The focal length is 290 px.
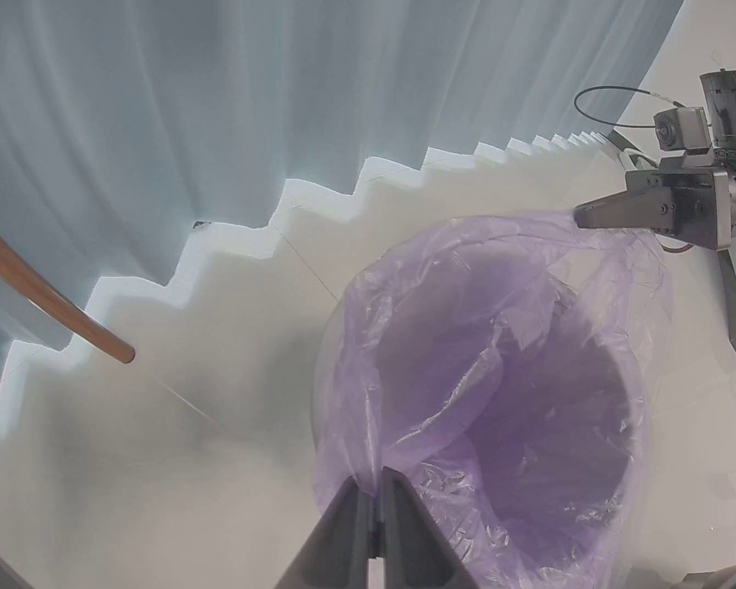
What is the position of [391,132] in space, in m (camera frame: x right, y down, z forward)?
(0.051, -0.350, 0.577)

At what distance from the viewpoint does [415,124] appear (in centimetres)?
56.1

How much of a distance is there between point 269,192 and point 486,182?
57.1cm

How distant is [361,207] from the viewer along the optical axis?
1.906 ft

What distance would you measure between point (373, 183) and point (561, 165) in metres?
0.816

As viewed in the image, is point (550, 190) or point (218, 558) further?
point (550, 190)

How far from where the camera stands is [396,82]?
1.592 feet

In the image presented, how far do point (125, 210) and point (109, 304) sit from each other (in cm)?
21.8

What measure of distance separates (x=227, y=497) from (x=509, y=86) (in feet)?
3.306

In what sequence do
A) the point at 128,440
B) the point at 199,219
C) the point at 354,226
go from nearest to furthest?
the point at 128,440, the point at 199,219, the point at 354,226

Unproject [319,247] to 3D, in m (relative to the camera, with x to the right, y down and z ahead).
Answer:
(-0.086, -0.085, 0.504)

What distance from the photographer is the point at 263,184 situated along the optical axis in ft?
1.365

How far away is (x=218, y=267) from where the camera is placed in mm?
454

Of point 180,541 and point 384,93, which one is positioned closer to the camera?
point 180,541

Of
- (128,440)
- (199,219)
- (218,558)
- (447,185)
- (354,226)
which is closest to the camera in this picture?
(218,558)

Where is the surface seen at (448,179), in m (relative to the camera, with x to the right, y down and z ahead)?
(0.203, -0.295, 0.694)

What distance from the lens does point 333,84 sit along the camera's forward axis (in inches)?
15.28

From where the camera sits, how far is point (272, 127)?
39.3cm

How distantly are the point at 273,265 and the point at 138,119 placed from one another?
29.1 centimetres

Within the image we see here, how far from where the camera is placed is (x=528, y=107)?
73.2cm

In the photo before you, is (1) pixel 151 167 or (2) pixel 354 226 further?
(2) pixel 354 226

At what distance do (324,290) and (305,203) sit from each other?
0.222 metres

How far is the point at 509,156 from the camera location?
2.799 feet
